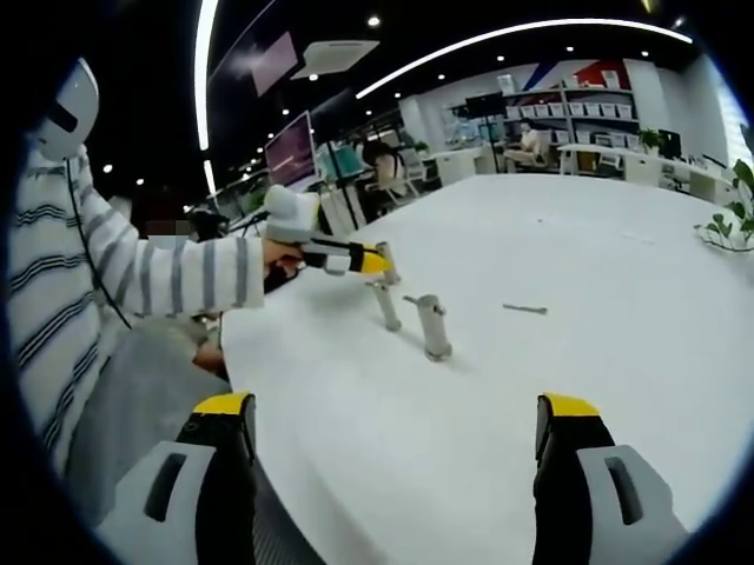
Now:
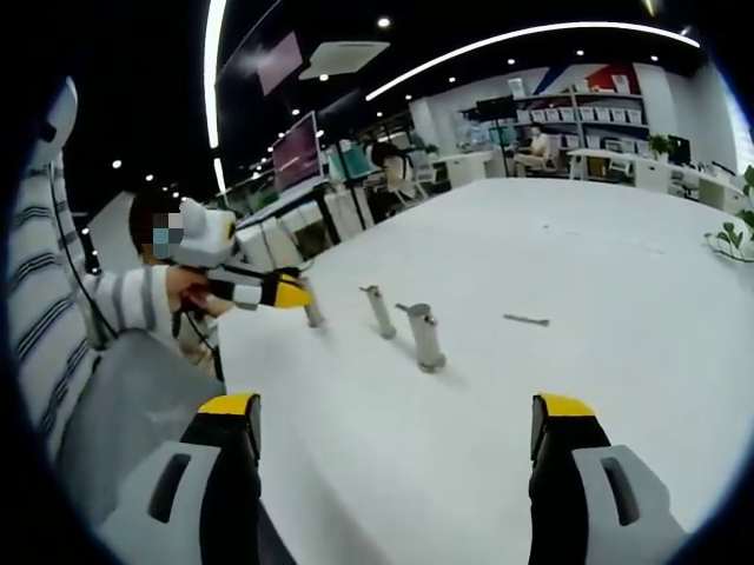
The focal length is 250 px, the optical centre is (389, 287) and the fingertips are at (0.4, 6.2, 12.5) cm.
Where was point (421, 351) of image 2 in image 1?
[428, 340]
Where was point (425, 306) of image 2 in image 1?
[433, 297]
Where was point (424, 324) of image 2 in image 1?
[433, 314]
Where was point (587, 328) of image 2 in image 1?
[582, 316]
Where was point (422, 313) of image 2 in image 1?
[430, 303]
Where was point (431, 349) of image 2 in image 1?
[439, 338]
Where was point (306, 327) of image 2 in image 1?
[311, 322]
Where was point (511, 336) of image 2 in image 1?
[512, 325]
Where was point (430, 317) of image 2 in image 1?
[439, 307]
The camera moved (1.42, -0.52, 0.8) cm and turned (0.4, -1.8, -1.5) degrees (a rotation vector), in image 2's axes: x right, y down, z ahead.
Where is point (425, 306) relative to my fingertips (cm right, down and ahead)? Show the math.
Match in image 1: (433, 297)
Lens distortion: small
Corrected for the turn = (433, 297) rotated by (-0.4, 1.8, 1.5) degrees = (441, 300)
Parallax in x = 441 - 425 = 16 px
Pixels from centre = 441 - 389 = 52 px
Depth = (focal length * move right - pixels from centre * move ahead) / parallax = (250 * 1.42 - 52 * 0.8) / 16 = (355 - 41.6) / 16 = 313.4 / 16 = 19.6 cm
Right of the camera = (x - centre x) * depth / focal length = (425 - 389) * 19.6 / 250 = 2.8 cm
Down from the camera = (y - centre y) * depth / focal length = (306 - 287) * 19.6 / 250 = 1.5 cm
From the fingertips = (right, down, depth) - fingertips = (2.8, 1.5, 19.6) - (0.4, 6.2, 12.5) = (2.4, -4.7, 7.1) cm
Between the fingers? no
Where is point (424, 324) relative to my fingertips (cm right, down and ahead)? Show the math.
Match in image 1: (433, 314)
Lens distortion: small
Corrected for the turn = (433, 314) rotated by (-0.4, 1.8, 1.5) degrees = (440, 317)
Parallax in x = 440 - 424 = 16 px
Pixels from centre = 440 - 389 = 51 px
Depth = (focal length * move right - pixels from centre * move ahead) / parallax = (250 * 1.42 - 51 * 0.8) / 16 = (355 - 40.8) / 16 = 314.2 / 16 = 19.6 cm
Right of the camera = (x - centre x) * depth / focal length = (424 - 389) * 19.6 / 250 = 2.7 cm
Down from the camera = (y - centre y) * depth / focal length = (324 - 287) * 19.6 / 250 = 2.9 cm
From the fingertips = (right, down, depth) - fingertips = (2.7, 2.9, 19.6) - (0.4, 6.2, 12.5) = (2.3, -3.3, 7.1) cm
Between the fingers? no
